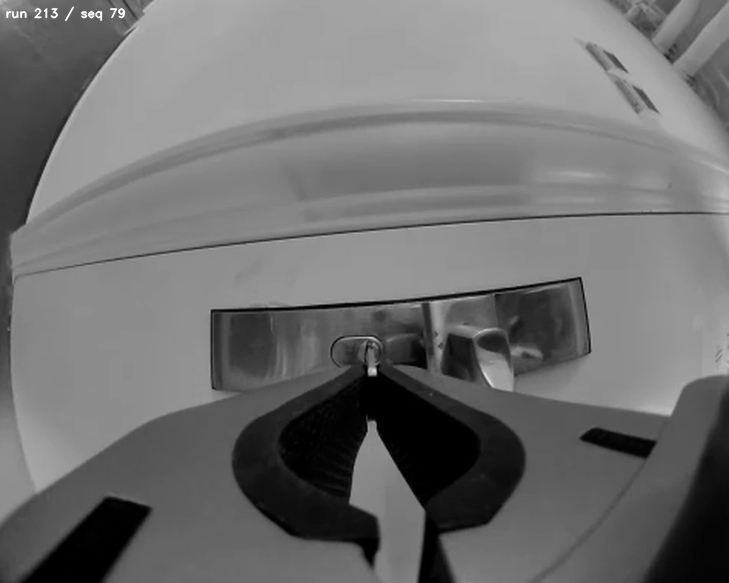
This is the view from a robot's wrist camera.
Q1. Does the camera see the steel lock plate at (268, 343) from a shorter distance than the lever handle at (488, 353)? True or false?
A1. false

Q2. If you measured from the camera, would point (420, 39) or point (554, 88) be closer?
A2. point (554, 88)

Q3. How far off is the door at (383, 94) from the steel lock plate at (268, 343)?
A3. 9.7 in

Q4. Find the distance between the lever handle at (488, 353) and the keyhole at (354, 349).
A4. 3.6 in

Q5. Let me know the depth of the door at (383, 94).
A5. 6.8 in

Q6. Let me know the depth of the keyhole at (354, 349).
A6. 6.6 in

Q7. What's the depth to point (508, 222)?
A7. 7.0 in

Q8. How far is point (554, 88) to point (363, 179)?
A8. 11.2 in

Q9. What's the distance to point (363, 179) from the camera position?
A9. 7.0 in

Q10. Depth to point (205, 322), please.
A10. 7.4 in

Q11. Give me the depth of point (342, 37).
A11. 8.1 in

